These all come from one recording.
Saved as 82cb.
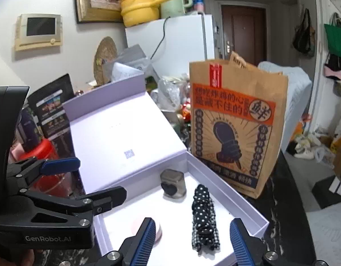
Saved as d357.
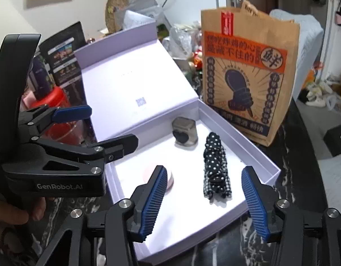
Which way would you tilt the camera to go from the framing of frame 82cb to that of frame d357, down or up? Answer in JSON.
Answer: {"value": "down"}
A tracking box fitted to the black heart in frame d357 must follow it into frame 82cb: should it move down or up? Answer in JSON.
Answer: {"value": "down"}
